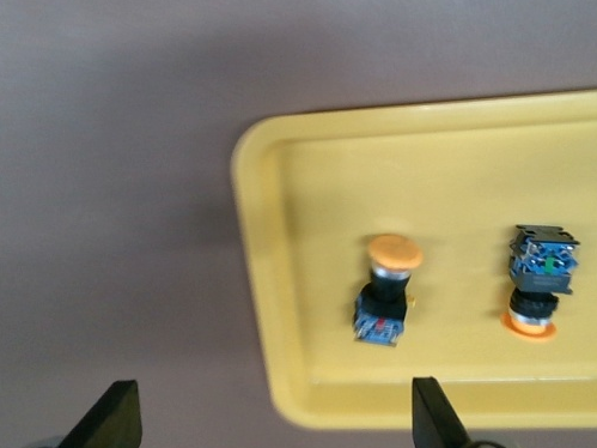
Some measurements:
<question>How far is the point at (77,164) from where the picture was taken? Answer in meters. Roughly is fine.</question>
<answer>0.34 m</answer>
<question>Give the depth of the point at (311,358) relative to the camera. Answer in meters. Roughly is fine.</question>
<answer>0.39 m</answer>
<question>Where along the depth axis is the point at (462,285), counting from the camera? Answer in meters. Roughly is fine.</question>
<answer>0.35 m</answer>
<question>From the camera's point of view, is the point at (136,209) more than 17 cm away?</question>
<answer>Yes</answer>
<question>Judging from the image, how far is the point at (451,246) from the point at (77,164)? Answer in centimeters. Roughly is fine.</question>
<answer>28 cm</answer>
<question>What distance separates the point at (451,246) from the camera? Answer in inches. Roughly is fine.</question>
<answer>13 in</answer>
